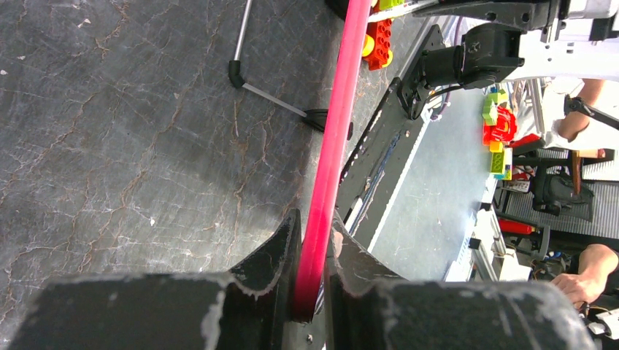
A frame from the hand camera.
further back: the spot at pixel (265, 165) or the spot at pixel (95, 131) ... The spot at pixel (265, 165)
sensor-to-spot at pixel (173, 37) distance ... 25.9 centimetres
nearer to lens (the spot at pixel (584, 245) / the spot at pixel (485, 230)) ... The spot at pixel (485, 230)
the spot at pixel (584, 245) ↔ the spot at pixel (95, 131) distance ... 472.6 centimetres
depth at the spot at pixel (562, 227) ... 372.7 centimetres
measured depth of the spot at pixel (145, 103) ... 24.7 centimetres
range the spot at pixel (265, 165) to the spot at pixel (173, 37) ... 14.3 centimetres
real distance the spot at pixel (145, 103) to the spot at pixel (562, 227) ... 470.1 centimetres
